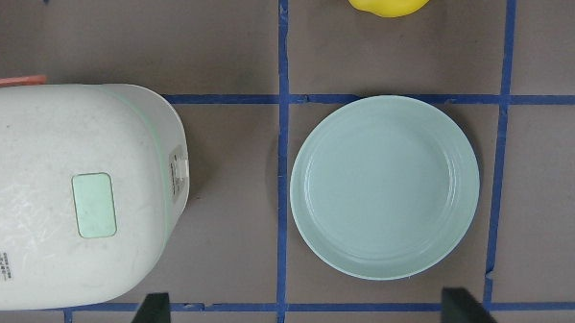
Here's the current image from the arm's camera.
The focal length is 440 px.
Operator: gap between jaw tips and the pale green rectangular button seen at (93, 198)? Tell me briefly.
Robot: Around 19.8 centimetres to the pale green rectangular button seen at (93, 198).
